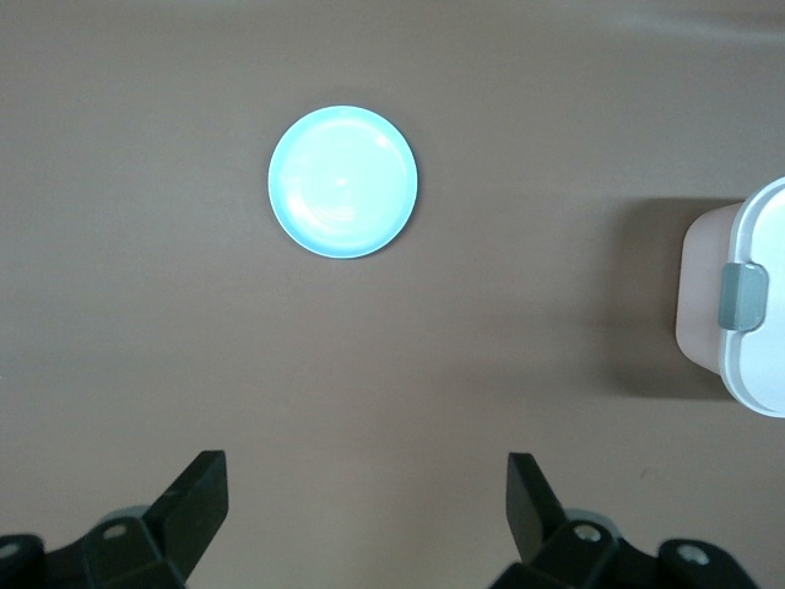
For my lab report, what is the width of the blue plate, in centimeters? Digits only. 18.4
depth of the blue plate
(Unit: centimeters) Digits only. 60.0
